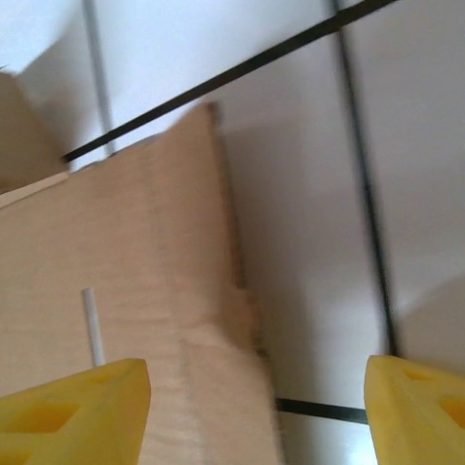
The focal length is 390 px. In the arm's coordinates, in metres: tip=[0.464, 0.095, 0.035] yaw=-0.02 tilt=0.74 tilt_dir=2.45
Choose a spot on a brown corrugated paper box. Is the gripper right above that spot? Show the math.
Brown corrugated paper box: at (135, 228)
Spot straight below the gripper: (299, 353)
Offset right in the picture ≈ -0.071 m
Offset up in the picture ≈ 0.037 m
Picture right, in the arm's axes = (cos(yaw), sin(yaw)) = (cos(-0.02), sin(-0.02)) = (1.000, -0.020)
Picture up, in the arm's axes = (-sin(yaw), cos(yaw)) = (0.020, 1.000)
Move = offset right × picture right + offset up × picture up = -0.071 × (1.000, -0.020) + 0.037 × (0.020, 1.000) = (-0.070, 0.038) m
New position = tip + move = (0.464, 0.095) + (-0.070, 0.038) = (0.394, 0.133) m
Length of the move = √((-0.070)² + 0.038²) = 0.080 m
Lined up (within 0.02 m)? 0.080 ≥ 0.02, so no
